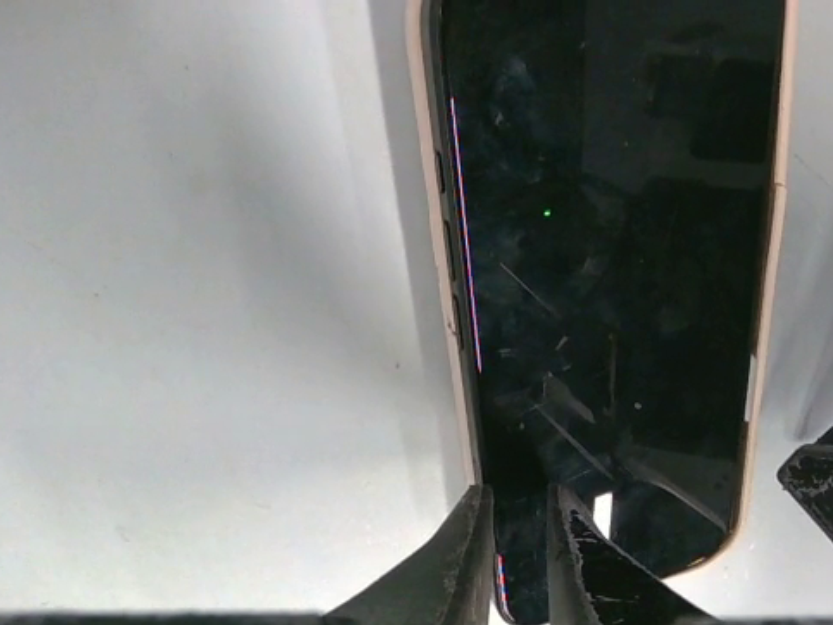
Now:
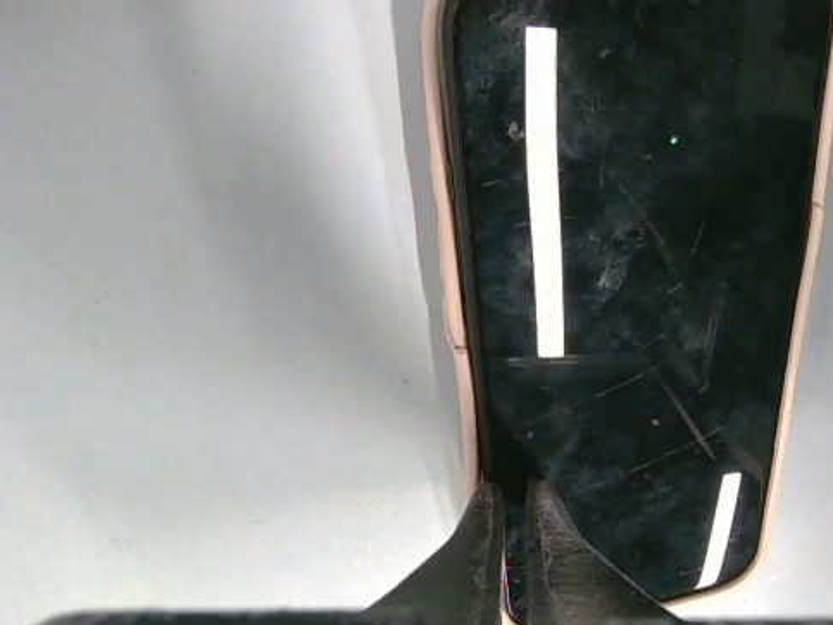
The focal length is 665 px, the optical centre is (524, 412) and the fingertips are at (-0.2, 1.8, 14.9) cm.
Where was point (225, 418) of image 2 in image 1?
[224, 405]
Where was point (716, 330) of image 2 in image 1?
[691, 312]
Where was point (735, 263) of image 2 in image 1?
[705, 246]
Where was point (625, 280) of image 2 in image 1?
[607, 266]
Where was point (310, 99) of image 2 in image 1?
[295, 95]
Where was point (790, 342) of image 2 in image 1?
[759, 322]
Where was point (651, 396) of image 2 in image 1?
[633, 380]
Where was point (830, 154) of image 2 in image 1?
[790, 134]
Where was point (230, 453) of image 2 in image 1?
[230, 439]
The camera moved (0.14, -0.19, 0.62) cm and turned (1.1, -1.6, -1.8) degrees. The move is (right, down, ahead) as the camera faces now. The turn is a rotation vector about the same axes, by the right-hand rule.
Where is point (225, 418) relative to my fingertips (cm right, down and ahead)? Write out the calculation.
In image 1: (224, 405)
Lens distortion: small
Corrected for the turn = (224, 405) rotated by (-1.1, 1.6, 1.8) degrees = (246, 409)
Disparity in x = 246 - 225 = 21 px
Pixels from centre = 246 - 524 = -278 px
Depth = (focal length * move right - pixels from centre * move ahead) / disparity = (665 * 0.14 - (-278) * 0.62) / 21 = (93.1 - (-172.36)) / 21 = 265.46 / 21 = 12.6 cm
Right of the camera = (x - centre x) * depth / focal length = (225 - 524) * 12.6 / 665 = -5.7 cm
Down from the camera = (y - centre y) * depth / focal length = (418 - 412) * 12.6 / 665 = 0.1 cm
Offset = (right, down, depth) - fingertips = (-5.7, 0.1, 12.6) - (-0.2, 1.8, 14.9) = (-5.5, -1.7, -2.3) cm
Between the fingers? no
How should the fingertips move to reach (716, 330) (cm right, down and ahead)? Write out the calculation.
In image 1: (691, 312)
Lens distortion: small
Corrected for the turn = (691, 312) rotated by (-1.1, 1.6, 1.8) degrees = (713, 330)
Disparity in x = 713 - 716 = -3 px, too small to triangulate
Estimated depth ≈ 14.1 cm
Right of the camera = (x - centre x) * depth / focal length = (716 - 524) * 14.1 / 665 = 4.1 cm
Down from the camera = (y - centre y) * depth / focal length = (330 - 412) * 14.1 / 665 = -1.7 cm
Offset = (right, down, depth) - fingertips = (4.1, -1.7, 14.1) - (-0.2, 1.8, 14.9) = (4.3, -3.5, -0.8) cm
Between the fingers? no
